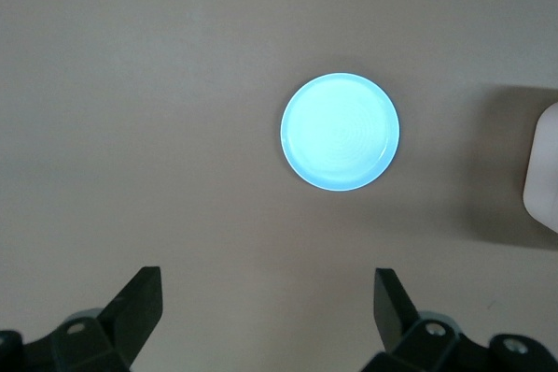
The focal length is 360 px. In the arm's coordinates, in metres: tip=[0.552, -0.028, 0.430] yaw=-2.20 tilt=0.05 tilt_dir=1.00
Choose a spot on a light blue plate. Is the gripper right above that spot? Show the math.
Light blue plate: at (340, 123)
Going straight down, the gripper lands at: (296, 166)
Gap right in the picture ≈ 0.071 m
Gap up in the picture ≈ 0.068 m
Picture right, in the arm's axes = (cos(yaw), sin(yaw)) = (cos(-2.20), sin(-2.20)) = (-0.589, -0.808)
Picture up, in the arm's axes = (-sin(yaw), cos(yaw)) = (0.808, -0.589)
Move = gap right · picture right + gap up · picture up = 0.071 · (-0.589, -0.808) + 0.068 · (0.808, -0.589) = (0.013, -0.097) m
New position = tip + move = (0.552, -0.028) + (0.013, -0.097) = (0.565, -0.125) m
Distance to move = √(0.013² + (-0.097)²) = 0.098 m
Lined up (within 0.02 m)? 0.098 ≥ 0.02, so no
